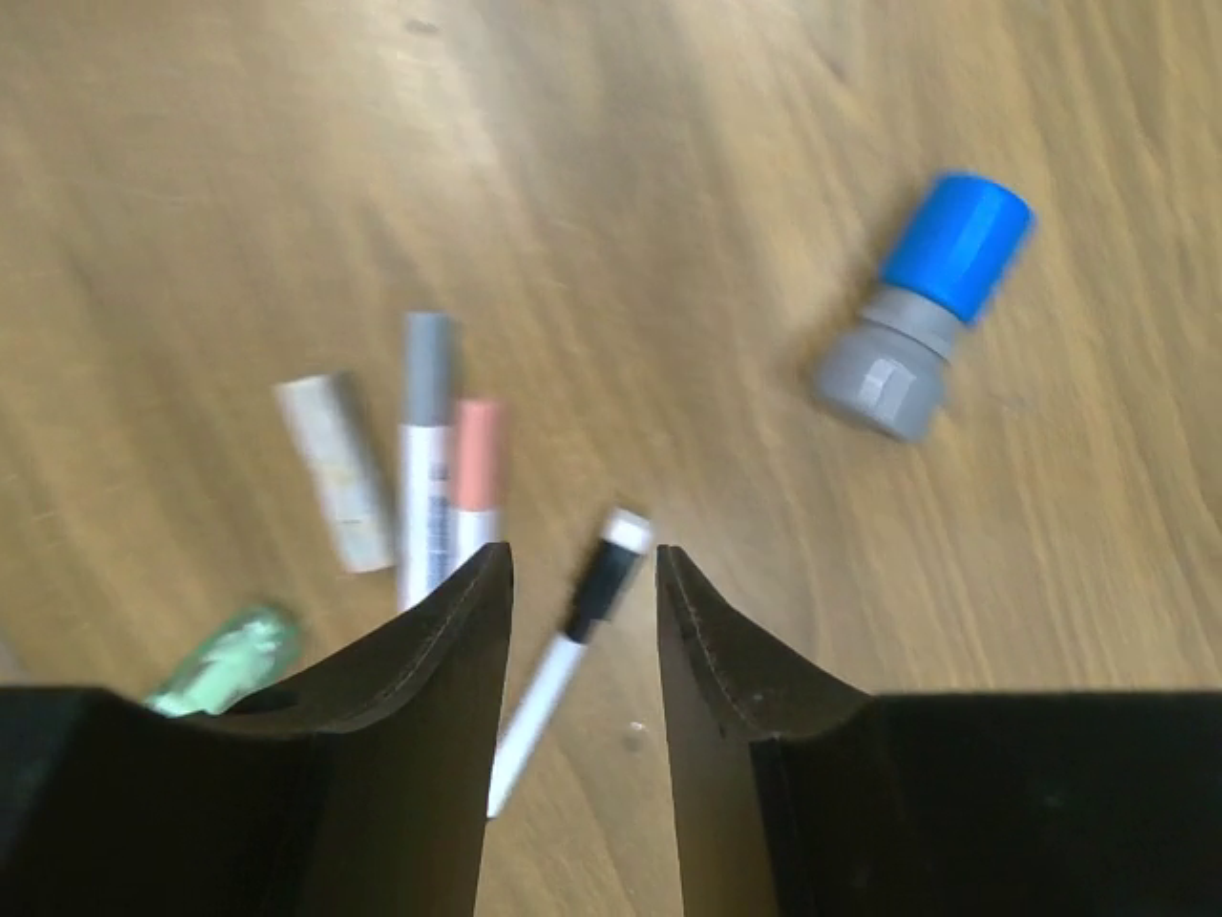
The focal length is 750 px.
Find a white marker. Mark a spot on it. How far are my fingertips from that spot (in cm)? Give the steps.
Where the fingertips would meet: at (583, 562), depth ≈ 14.9 cm
White marker: at (430, 329), depth ≈ 20.1 cm
Ahead = object depth - fingertip depth = 20.1 - 14.9 = 5.2 cm
Right of the fingertips ≈ -4.4 cm
Down from the fingertips ≈ -5.6 cm
Distance = sqrt(ahead^2 + right^2 + down^2) = sqrt(5.2^2 + (-4.4)^2 + (-5.6)^2) = 8.8 cm
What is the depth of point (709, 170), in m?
0.199
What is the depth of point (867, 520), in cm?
22.2
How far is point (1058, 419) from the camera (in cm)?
21.6
